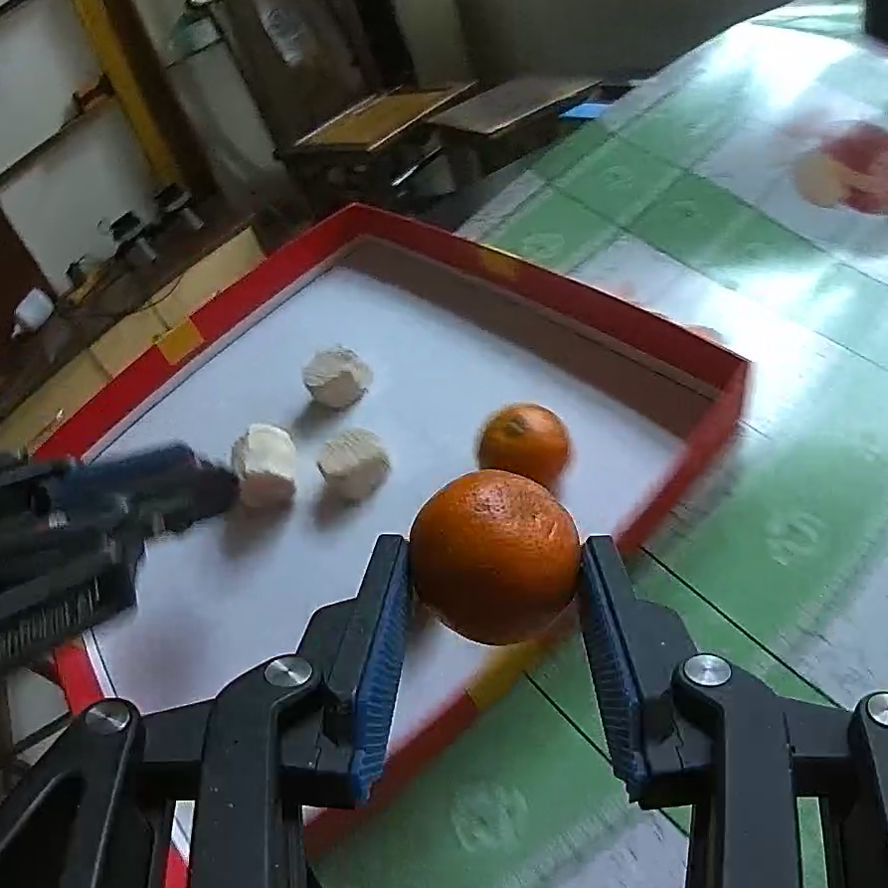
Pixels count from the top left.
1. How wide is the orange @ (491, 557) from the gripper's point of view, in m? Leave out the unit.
0.033
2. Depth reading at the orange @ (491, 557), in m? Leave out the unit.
0.108
